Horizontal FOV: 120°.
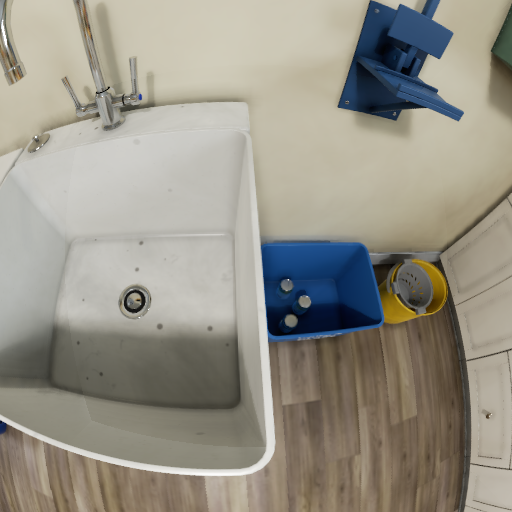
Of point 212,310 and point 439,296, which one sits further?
point 439,296

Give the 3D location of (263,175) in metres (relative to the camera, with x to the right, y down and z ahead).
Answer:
(0.021, -0.229, 0.667)

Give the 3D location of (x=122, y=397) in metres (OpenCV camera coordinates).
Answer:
(-0.304, 0.323, 0.432)

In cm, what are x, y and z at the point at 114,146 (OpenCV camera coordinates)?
(-26.8, -20.7, 37.5)

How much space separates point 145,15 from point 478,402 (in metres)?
1.926

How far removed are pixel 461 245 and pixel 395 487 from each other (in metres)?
1.366

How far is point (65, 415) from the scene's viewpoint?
241mm

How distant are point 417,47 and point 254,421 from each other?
2.172 feet

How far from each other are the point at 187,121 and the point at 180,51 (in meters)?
0.153

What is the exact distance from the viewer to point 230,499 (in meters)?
0.683

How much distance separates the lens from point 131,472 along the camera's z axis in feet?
2.259

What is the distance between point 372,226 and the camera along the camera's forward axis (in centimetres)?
93.8

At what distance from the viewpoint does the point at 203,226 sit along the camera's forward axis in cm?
61.6

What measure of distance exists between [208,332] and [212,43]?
0.603 metres

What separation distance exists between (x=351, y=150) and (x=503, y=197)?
95.5 centimetres

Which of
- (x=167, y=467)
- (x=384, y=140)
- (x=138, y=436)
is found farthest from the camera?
(x=384, y=140)

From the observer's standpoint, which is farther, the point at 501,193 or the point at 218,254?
the point at 501,193

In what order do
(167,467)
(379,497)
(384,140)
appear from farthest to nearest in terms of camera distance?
1. (379,497)
2. (384,140)
3. (167,467)

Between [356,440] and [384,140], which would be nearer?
[384,140]

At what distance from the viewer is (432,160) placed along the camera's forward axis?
593 mm

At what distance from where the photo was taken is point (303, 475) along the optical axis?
758mm

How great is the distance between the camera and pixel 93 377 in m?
0.441

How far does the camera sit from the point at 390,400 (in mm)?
931
